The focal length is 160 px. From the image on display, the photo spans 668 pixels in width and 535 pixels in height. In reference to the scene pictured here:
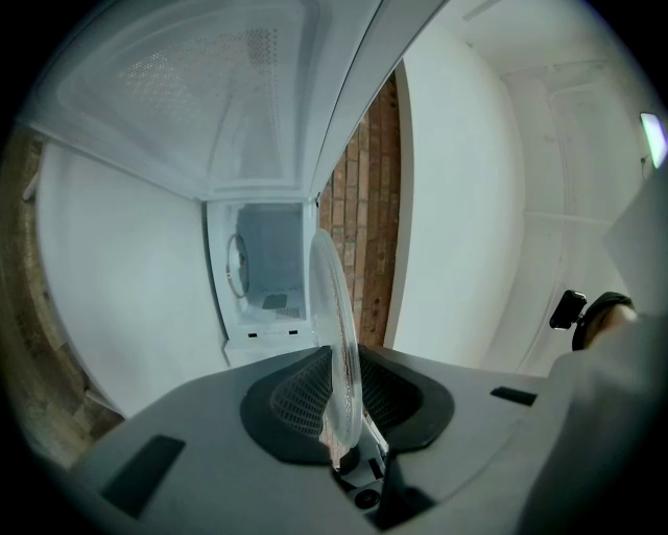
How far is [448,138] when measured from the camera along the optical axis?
1.896 feet

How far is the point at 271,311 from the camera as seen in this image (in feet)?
1.26

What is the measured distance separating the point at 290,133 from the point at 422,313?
2.878 ft

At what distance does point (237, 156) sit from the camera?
0.16 metres

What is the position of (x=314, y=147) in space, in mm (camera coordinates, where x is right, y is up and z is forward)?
(-27, 134, 155)

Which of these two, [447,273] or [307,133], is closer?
[307,133]

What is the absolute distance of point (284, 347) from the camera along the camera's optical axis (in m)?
0.34

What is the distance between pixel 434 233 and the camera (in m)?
0.66

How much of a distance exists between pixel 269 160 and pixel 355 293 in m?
0.68

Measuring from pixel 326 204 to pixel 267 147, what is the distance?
0.50 metres

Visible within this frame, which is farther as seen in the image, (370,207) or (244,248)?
(370,207)

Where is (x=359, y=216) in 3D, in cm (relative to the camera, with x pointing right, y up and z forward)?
(9.5, 21.9, 69.4)

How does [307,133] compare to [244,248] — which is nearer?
[307,133]

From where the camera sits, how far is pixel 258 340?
334mm

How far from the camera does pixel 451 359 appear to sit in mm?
987

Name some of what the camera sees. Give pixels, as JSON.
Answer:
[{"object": "plate", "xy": [337, 312]}]

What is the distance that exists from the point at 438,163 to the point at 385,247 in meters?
0.49

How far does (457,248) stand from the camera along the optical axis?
2.357 feet
